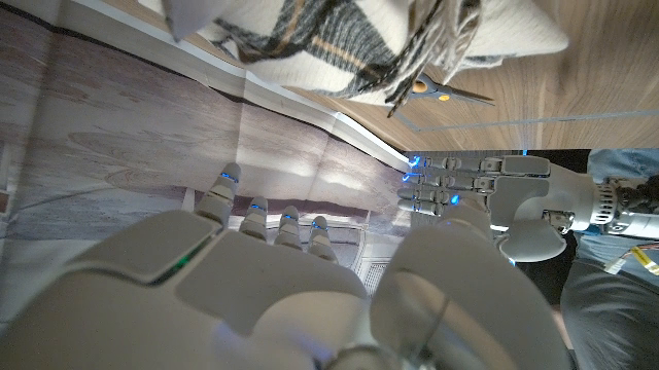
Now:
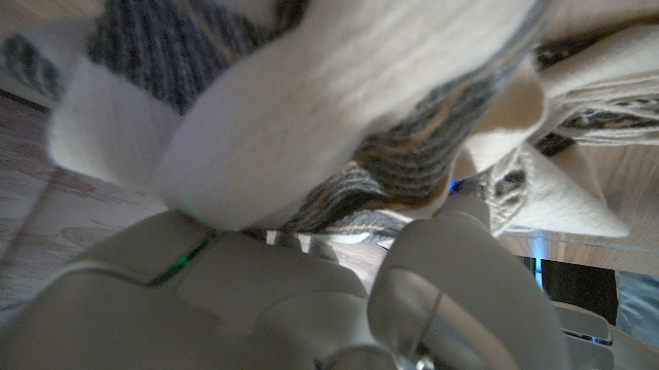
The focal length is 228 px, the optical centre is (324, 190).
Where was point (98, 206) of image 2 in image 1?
[96, 112]
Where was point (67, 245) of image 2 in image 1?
[78, 149]
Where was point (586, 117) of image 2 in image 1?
out of view
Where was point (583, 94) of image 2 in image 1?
out of view
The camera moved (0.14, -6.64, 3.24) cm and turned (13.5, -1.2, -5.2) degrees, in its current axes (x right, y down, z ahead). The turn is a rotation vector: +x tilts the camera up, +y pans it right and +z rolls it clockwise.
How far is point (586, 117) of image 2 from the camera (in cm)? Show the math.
Same point in image 1: out of view, so can't triangulate
Estimated depth ≈ 15.5 cm
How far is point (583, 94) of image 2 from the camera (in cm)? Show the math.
Same point in image 1: out of view, so can't triangulate
Estimated depth ≈ 13.4 cm
